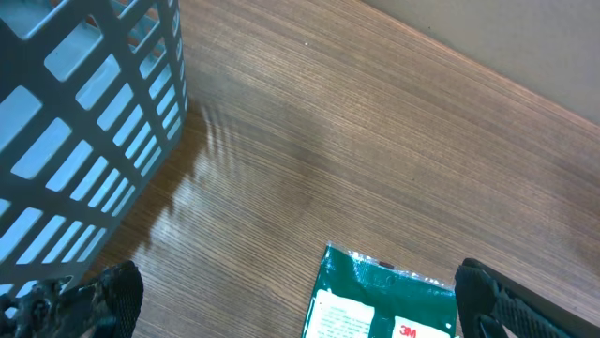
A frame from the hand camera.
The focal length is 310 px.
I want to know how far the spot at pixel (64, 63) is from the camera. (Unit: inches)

11.9 inches.

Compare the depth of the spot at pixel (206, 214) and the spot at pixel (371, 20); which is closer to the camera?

The spot at pixel (206, 214).

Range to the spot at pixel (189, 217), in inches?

11.3 inches.

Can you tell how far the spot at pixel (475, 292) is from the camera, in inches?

3.2 inches.

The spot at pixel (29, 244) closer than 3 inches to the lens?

Nope.

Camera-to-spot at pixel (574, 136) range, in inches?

15.6 inches.

